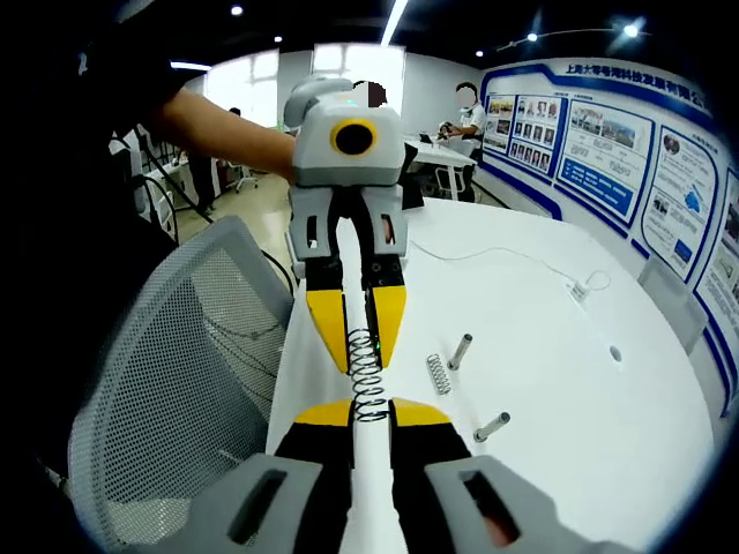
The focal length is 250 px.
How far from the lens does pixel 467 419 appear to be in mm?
229

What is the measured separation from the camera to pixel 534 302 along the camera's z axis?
0.393m

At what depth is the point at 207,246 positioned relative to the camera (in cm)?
23.6

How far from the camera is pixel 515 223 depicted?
2.333 ft

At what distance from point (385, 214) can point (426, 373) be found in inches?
8.01

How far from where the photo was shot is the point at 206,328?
22.7cm

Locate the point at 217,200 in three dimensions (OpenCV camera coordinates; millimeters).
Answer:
(-2409, -1309, 3034)

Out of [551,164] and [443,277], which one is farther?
[551,164]

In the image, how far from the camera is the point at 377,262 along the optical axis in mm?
150

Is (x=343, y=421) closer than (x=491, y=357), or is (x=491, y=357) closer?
(x=343, y=421)

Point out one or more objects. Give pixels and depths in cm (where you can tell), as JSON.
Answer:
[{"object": "loose spring", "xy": [439, 372], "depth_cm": 27.1}, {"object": "mesh chair", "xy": [174, 381]}]

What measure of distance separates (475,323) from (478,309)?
3.6cm

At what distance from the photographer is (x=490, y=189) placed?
3.727m

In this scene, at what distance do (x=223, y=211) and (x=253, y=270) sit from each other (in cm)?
311.6

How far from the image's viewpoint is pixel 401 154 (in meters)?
0.145

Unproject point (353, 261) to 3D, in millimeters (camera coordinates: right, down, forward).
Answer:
(-37, -44, 456)

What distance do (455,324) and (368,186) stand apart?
25.3 cm

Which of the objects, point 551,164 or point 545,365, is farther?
point 551,164
